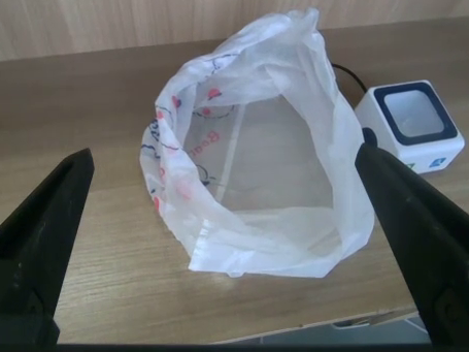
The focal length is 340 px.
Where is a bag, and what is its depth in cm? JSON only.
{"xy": [259, 187], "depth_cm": 42.6}
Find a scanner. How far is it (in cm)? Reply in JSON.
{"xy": [420, 125], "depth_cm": 41.5}
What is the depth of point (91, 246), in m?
0.38
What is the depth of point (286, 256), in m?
0.30
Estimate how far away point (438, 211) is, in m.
0.09
